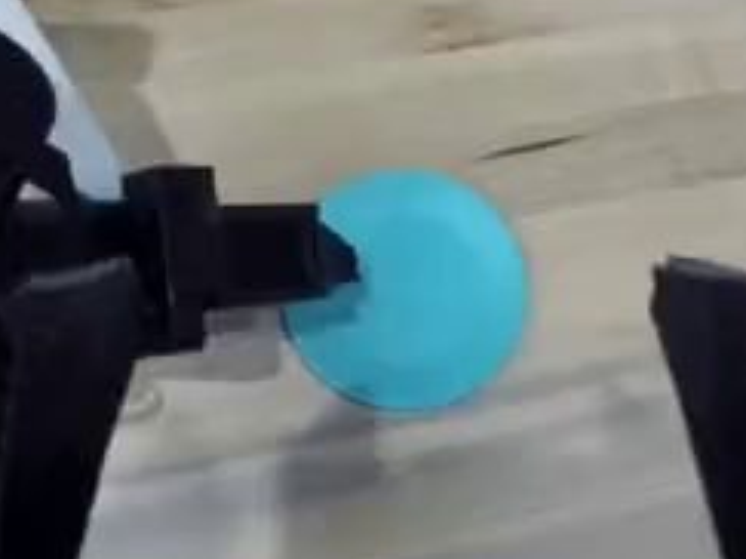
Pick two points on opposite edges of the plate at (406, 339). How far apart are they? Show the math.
Physical size ≈ 11.4 cm
Edges: (375, 406), (449, 178)
Apparent size = √((449 − 375)² + (406 − 178)²) = 240 px
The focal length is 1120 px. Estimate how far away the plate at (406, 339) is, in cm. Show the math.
Distance = focal length × physical size ÷ apparent size = 1120 × 11.4 ÷ 240 = 53.2 cm
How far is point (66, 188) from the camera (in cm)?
33.6
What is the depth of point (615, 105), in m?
0.568
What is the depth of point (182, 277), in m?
0.389
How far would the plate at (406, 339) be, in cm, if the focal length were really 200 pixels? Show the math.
Distance = focal length × physical size ÷ apparent size = 200 × 11.4 ÷ 240 = 9.5 cm
